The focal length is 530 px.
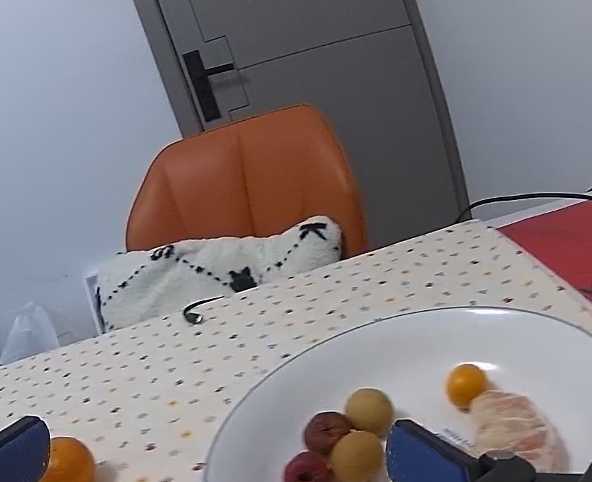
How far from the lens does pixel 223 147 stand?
103.5 cm

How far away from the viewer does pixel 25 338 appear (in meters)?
1.531

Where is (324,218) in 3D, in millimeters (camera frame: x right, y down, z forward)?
(47, -37, 877)

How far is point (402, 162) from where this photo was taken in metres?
1.819

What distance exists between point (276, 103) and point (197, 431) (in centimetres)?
150.4

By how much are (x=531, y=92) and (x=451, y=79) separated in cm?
49.8

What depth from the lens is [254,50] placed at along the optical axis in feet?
5.466

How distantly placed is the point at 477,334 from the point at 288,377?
11.6 centimetres

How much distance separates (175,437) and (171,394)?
0.063 meters

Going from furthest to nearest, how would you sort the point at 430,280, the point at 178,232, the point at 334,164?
the point at 178,232
the point at 334,164
the point at 430,280

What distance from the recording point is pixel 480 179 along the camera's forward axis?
5.587 feet

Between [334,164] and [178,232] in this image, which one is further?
[178,232]

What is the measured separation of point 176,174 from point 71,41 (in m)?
0.930

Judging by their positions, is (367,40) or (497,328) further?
(367,40)

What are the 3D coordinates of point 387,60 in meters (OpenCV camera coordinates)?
(0.327, -0.618, 1.724)

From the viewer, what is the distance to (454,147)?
180.0cm

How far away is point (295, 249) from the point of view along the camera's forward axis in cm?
86.6

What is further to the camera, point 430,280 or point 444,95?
point 444,95

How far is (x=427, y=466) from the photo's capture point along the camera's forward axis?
106 mm

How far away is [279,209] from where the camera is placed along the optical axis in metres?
0.984

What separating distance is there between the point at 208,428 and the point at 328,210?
0.595 meters

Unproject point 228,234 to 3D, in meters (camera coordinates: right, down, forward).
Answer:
(-0.132, -0.014, 1.027)

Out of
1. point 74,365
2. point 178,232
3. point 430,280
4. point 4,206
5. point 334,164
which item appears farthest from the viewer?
point 4,206
